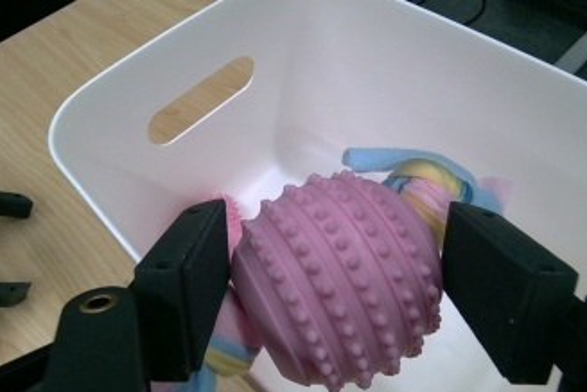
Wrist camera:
i wonder if the pink studded ball is wider than 0.08 m no
please estimate depth for the white bin
(Unit: metres) 0.194 m
How far away from the viewer does the pink studded ball sit, in metres? 0.086 m
